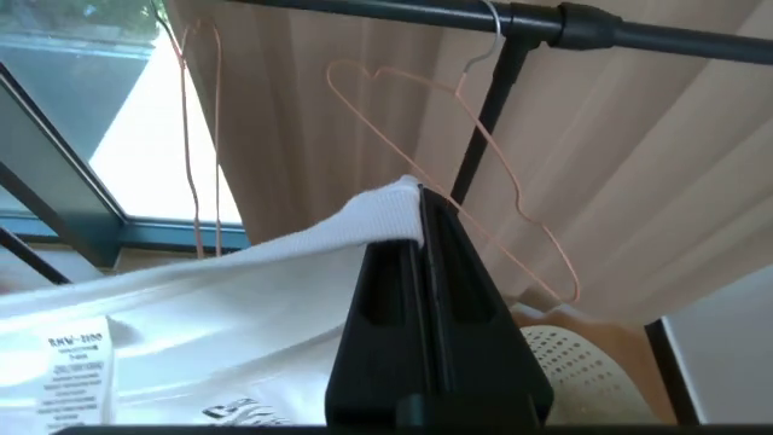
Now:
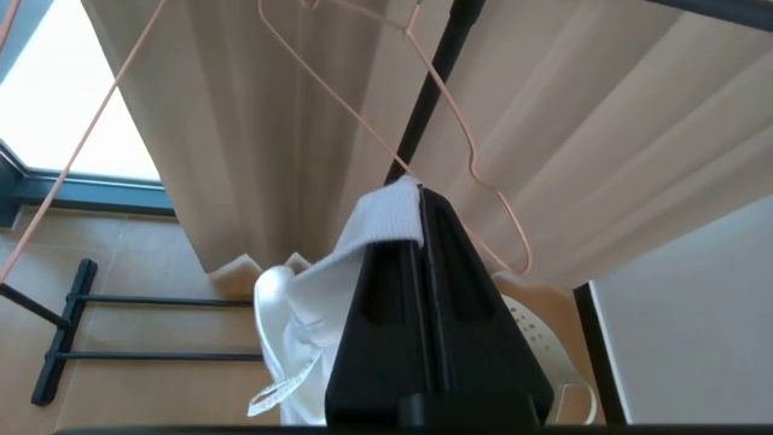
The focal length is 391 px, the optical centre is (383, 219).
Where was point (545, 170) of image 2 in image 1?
[597, 206]
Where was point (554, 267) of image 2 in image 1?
[619, 303]
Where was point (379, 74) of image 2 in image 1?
[431, 127]
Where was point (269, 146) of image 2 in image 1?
[334, 193]
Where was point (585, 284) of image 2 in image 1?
[656, 321]
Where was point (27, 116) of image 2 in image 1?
[133, 174]
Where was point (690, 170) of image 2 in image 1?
[759, 200]
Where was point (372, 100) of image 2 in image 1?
[425, 150]
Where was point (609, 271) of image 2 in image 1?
[678, 309]
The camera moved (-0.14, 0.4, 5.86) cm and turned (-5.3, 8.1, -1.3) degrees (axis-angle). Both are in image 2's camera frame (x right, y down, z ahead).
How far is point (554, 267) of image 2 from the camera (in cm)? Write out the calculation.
Same point in image 1: (619, 303)
Lens distortion: small
Without the rotation = (619, 303) rotated by (5.3, -8.1, 1.3) degrees = (545, 266)
Disparity in x = 545 - 554 = -9 px, too small to triangulate
Estimated depth ≈ 127.7 cm
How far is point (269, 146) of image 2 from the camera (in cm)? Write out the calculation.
Same point in image 1: (334, 193)
Lens distortion: small
Without the rotation = (334, 193) rotated by (5.3, -8.1, 1.3) degrees = (277, 153)
Disparity in x = 277 - 269 = 8 px, too small to triangulate
Estimated depth ≈ 74.8 cm
